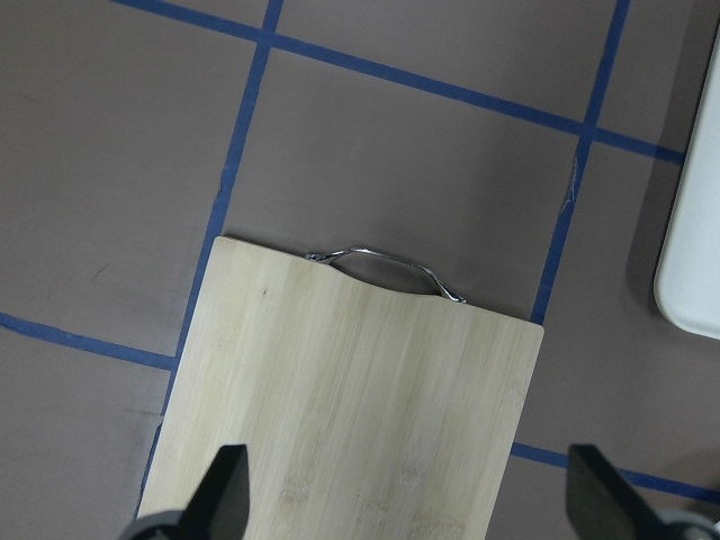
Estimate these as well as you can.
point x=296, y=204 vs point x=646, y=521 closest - point x=646, y=521
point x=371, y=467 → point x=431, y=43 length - 306 millimeters
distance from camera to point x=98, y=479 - 375 millimeters
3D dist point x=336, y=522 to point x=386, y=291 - 167 millimeters
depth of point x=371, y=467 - 370 millimeters
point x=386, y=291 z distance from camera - 369 millimeters
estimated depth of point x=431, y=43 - 376 millimeters
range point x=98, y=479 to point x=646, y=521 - 377 millimeters
